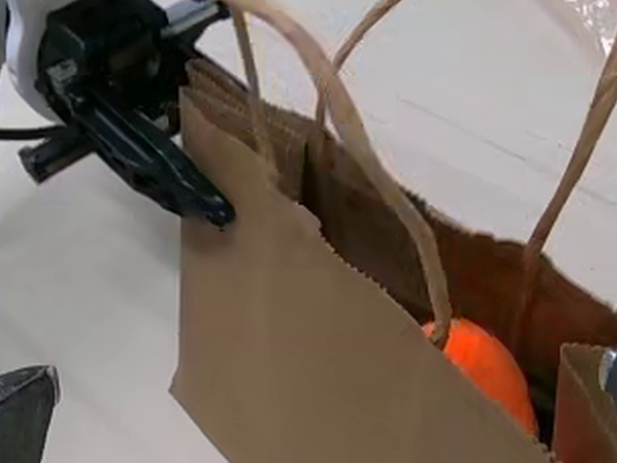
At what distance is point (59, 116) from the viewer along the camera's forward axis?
312mm

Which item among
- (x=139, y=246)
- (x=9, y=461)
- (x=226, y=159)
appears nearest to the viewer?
(x=9, y=461)

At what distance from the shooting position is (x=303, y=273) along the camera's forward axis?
24.3 cm

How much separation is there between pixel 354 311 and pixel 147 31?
138 mm

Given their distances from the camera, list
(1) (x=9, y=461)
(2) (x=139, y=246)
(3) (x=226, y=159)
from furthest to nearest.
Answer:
(2) (x=139, y=246), (3) (x=226, y=159), (1) (x=9, y=461)

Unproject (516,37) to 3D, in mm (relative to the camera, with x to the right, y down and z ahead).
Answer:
(124, -115, 499)

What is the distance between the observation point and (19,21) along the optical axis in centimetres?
28.7

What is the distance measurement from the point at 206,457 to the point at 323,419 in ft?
0.275

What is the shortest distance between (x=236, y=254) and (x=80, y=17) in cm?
10.3

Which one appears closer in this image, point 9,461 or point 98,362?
point 9,461

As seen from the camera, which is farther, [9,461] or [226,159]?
[226,159]

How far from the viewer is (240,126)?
0.268 metres

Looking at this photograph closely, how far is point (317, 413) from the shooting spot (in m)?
0.261

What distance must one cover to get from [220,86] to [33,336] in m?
0.170

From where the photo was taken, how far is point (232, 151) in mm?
261

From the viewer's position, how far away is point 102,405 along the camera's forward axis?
0.345 metres

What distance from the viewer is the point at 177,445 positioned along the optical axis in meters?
0.326

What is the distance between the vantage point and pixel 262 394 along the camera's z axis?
28.5 centimetres

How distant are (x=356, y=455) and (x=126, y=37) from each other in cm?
16.8

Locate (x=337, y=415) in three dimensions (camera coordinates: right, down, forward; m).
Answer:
(0.009, 0.058, 0.252)

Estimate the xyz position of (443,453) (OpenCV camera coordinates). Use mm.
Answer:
(36, 60, 213)

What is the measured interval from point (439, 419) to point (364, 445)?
0.143 feet
